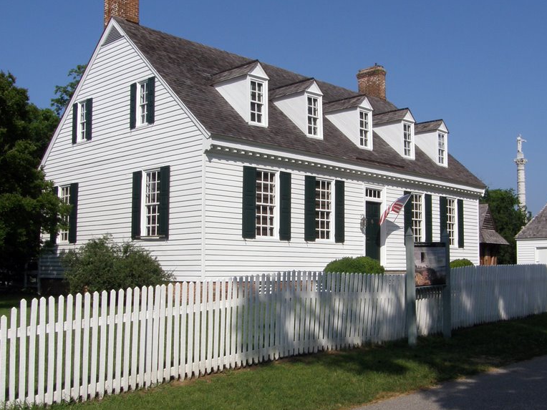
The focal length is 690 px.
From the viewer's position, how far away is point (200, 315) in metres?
9.60

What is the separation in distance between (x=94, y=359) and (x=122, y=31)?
46.8ft

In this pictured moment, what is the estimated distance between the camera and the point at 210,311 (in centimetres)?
967

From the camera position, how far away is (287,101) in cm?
2162

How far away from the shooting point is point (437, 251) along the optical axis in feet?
42.6

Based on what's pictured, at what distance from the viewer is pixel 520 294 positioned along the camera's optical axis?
684 inches

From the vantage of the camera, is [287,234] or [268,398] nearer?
[268,398]

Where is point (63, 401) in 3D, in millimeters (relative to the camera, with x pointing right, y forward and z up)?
(-2360, 7861, -2205)

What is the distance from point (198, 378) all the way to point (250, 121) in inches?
439

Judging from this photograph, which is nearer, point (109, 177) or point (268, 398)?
point (268, 398)

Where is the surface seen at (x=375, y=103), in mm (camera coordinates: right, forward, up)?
(4274, 29021, 4257)

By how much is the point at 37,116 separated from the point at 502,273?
814 inches

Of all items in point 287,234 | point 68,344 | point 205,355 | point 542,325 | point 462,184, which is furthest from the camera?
point 462,184

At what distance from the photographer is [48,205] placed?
723 inches

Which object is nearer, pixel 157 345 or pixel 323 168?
pixel 157 345

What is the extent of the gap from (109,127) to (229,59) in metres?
4.79

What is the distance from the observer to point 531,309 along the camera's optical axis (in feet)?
58.8

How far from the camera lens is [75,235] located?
2228cm

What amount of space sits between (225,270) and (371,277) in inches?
237

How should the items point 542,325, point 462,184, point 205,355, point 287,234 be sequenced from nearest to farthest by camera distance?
point 205,355 → point 542,325 → point 287,234 → point 462,184

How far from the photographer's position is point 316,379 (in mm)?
9334

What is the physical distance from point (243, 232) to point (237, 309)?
27.2 ft

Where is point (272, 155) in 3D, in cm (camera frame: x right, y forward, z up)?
(-3, 1894, 135)
